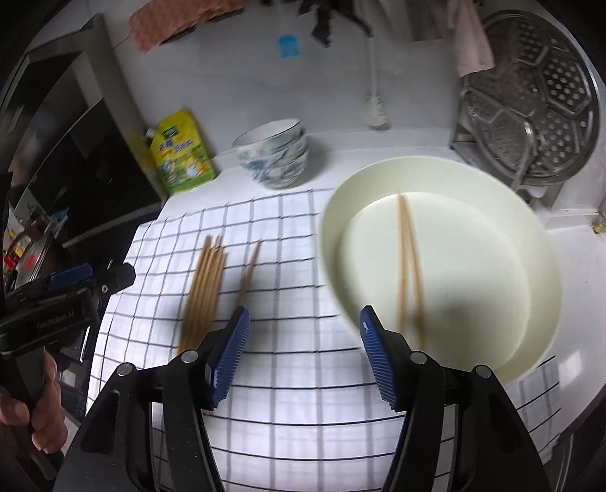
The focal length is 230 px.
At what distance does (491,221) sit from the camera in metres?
0.25

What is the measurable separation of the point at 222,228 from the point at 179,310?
145 millimetres

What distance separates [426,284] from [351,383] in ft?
0.42

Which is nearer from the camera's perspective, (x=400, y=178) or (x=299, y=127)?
(x=400, y=178)

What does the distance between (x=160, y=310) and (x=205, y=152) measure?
1.083ft

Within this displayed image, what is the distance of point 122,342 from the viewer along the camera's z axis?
26.1 cm

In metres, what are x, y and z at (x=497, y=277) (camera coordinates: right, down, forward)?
(0.232, 0.023, 0.208)

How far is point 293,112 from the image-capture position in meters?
0.39

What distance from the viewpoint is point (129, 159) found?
348mm

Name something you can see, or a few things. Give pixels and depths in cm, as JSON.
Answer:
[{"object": "cream plate", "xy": [492, 212], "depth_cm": 24.8}]

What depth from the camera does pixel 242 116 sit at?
0.39 m

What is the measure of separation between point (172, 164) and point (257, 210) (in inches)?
10.41

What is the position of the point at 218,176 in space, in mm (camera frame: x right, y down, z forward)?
(-190, -180, 470)

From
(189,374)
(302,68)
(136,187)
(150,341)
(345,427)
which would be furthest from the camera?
(136,187)

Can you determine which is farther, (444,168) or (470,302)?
(444,168)

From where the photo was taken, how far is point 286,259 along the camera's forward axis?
11.97 inches

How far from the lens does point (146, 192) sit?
0.42 m

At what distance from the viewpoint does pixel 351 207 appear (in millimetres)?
282
